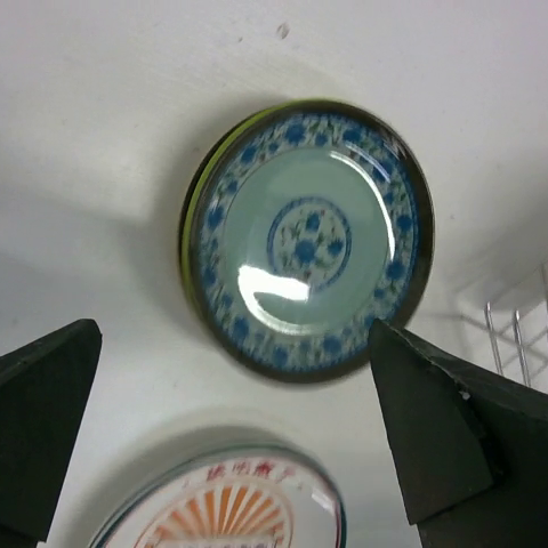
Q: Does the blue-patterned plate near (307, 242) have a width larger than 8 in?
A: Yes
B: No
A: B
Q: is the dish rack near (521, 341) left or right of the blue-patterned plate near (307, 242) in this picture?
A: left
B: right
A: B
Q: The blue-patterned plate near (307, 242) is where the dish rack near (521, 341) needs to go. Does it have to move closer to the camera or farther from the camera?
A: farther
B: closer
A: B
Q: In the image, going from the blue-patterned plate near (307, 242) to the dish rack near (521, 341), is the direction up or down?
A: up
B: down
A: B
